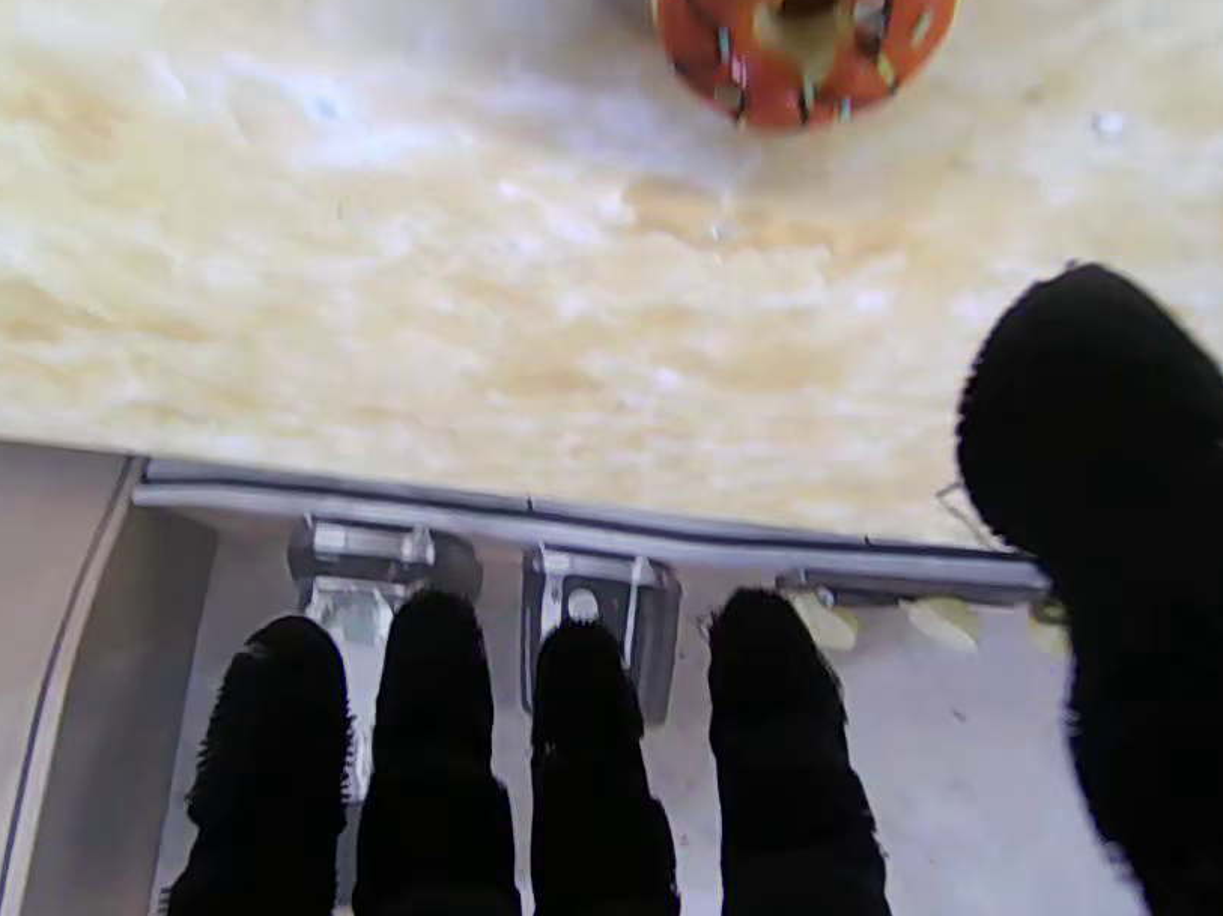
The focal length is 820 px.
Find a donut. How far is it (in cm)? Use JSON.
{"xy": [792, 48], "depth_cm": 14.1}
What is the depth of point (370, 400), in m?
0.372
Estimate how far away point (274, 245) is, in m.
0.248
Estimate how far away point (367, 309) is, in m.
0.284
